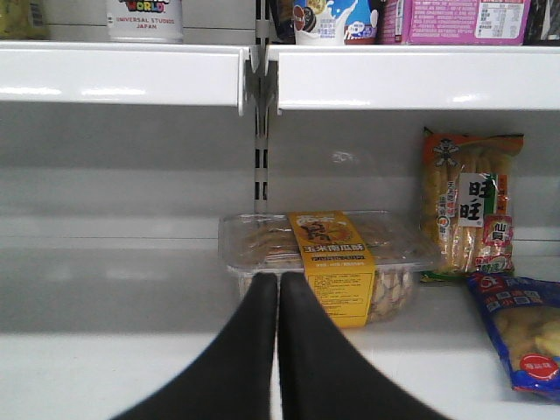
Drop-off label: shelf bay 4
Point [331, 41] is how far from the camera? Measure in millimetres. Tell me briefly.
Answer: About 339 mm.
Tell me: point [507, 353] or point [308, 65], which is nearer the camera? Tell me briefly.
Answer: Should be point [308, 65].
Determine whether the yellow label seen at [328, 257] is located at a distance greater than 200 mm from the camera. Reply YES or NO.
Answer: YES.
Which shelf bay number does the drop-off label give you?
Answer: The label gives shelf bay 4.
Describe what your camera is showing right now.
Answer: White store-style shelves hold packaged goods, including a clear plastic container with a yellow label and some shiny packets at the right, with a dark shape in the foreground.
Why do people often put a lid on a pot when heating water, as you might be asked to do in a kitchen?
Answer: A lid keeps the heat in, so the water boils sooner.
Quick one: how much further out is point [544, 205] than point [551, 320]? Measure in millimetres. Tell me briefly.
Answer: By about 211 mm.
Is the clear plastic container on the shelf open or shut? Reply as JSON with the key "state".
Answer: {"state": "shut"}
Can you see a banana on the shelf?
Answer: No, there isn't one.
